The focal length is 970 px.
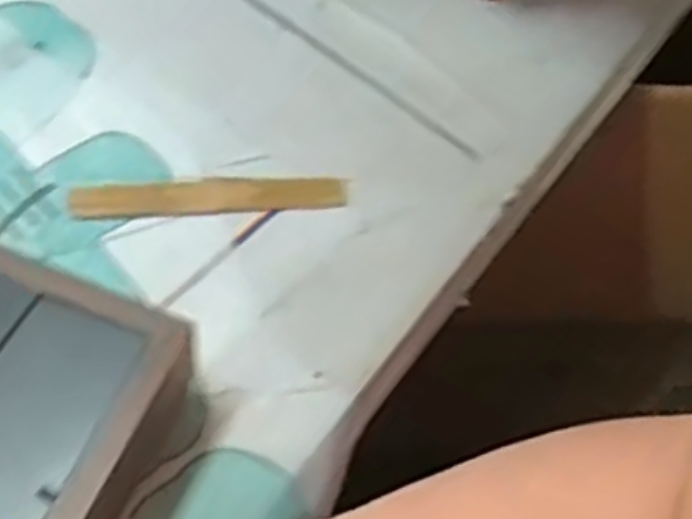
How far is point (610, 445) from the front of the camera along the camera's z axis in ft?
1.321

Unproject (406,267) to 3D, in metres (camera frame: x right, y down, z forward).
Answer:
(0.030, 0.004, 0.514)

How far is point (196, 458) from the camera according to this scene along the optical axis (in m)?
0.430

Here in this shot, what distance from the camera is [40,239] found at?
0.478 meters

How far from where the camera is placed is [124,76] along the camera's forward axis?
1.799 feet

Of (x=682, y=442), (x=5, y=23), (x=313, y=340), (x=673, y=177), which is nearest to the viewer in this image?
(x=682, y=442)

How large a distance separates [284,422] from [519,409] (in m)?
0.650

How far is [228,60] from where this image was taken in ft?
1.889

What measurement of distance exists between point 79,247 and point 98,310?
84 millimetres

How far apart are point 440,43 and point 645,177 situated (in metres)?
0.226

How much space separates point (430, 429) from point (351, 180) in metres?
0.591

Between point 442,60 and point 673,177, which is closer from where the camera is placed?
point 442,60

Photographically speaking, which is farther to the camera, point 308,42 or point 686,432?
point 308,42

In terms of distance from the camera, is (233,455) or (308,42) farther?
(308,42)

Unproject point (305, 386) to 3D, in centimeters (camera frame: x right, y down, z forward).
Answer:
(-1.9, 5.9, 45.7)

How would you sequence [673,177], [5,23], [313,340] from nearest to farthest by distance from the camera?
[313,340] < [5,23] < [673,177]

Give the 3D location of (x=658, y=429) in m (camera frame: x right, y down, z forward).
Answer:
(0.121, 0.066, 0.409)

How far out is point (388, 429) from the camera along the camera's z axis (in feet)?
3.537

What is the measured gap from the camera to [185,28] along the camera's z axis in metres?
0.578

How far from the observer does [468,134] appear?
0.564 m

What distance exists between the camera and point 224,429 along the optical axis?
44.1 cm

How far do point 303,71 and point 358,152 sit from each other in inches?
2.82

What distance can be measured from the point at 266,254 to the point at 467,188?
12.6 cm
